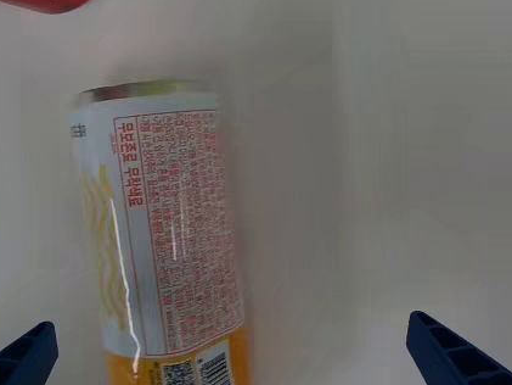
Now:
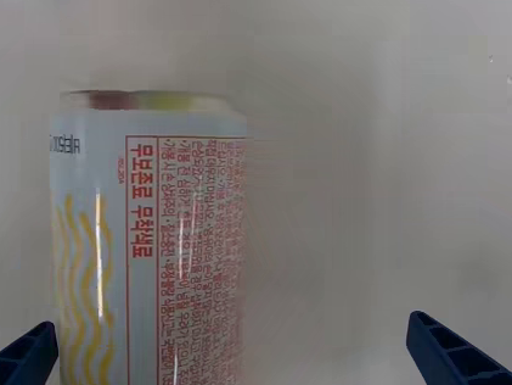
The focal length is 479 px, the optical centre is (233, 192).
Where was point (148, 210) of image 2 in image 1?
[136, 170]
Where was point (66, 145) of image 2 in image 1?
[77, 131]
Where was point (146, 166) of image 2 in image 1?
[130, 138]
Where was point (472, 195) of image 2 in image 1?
[433, 135]
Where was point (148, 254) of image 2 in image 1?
[140, 202]
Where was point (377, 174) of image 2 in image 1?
[345, 127]
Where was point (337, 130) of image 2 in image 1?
[306, 95]
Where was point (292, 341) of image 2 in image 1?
[292, 277]
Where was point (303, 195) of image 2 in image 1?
[284, 153]
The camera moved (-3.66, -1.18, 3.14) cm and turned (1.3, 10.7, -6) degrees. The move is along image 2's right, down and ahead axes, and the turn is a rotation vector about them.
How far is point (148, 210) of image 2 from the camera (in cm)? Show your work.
In image 1: (136, 170)
Lens distortion: small
Corrected for the turn = (136, 170) rotated by (-1.3, -10.7, 6) degrees = (41, 164)
Shift in x = 41 - 148 = -107 px
Pixels from centre = 41 - 233 = -192 px
Depth = (focal length × move right - pixels from centre × move ahead) / shift = (479 × (-3.66) - (-192) × 3.14) / (-107) = (-1753.14 - (-602.88)) / (-107) = -1150.26 / (-107) = 10.8 cm
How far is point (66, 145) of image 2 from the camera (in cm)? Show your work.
In image 1: (77, 131)
Lens distortion: small
Corrected for the turn = (77, 131) rotated by (-1.3, -10.7, 6) degrees = (-21, 115)
Shift in x = -21 - 66 = -87 px
Pixels from centre = -21 - 233 = -254 px
Depth = (focal length × move right - pixels from centre × move ahead) / shift = (479 × (-3.66) - (-254) × 3.14) / (-87) = (-1753.14 - (-797.56)) / (-87) = -955.58 / (-87) = 11.0 cm
